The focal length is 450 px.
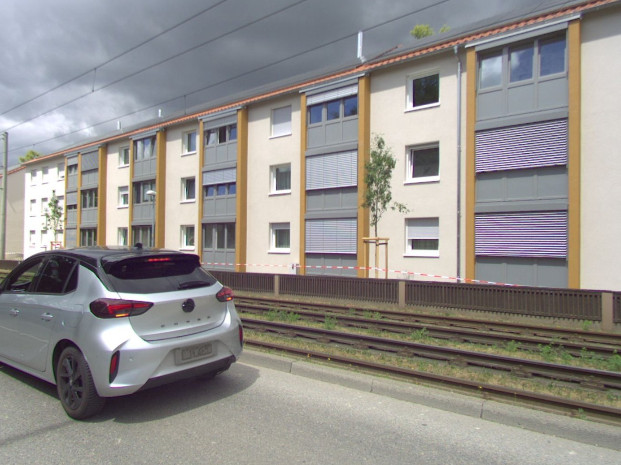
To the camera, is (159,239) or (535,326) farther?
(159,239)

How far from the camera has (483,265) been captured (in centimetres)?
1517

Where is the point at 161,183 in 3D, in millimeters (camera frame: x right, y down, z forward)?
(-8760, -2808, 25512)

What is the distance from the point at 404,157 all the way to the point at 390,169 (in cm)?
290

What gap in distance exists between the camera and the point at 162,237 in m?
25.5

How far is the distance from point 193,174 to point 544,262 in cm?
1730

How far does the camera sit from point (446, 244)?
53.4ft

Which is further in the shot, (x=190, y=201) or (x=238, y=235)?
(x=190, y=201)

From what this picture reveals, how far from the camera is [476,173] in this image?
1532cm

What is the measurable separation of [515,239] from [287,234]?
32.4 feet

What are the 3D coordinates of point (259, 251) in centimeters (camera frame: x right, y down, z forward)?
(-249, 91, 2130)

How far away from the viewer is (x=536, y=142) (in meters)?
14.4

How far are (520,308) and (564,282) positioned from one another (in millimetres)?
5166

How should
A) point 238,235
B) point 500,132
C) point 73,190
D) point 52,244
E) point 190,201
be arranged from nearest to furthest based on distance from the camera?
1. point 500,132
2. point 238,235
3. point 190,201
4. point 73,190
5. point 52,244

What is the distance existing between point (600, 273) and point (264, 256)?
12771 millimetres

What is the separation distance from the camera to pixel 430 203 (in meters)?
16.6

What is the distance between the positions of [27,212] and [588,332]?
41484 mm

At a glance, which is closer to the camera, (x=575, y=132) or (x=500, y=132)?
(x=575, y=132)

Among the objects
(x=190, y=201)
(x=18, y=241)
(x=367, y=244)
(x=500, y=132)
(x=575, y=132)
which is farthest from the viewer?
(x=18, y=241)

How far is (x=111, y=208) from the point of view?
29219 mm

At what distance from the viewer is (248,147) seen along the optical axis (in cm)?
2186

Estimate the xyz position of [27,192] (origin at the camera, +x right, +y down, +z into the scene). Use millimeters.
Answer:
(-25155, -3480, 37366)

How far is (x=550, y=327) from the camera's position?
9318mm
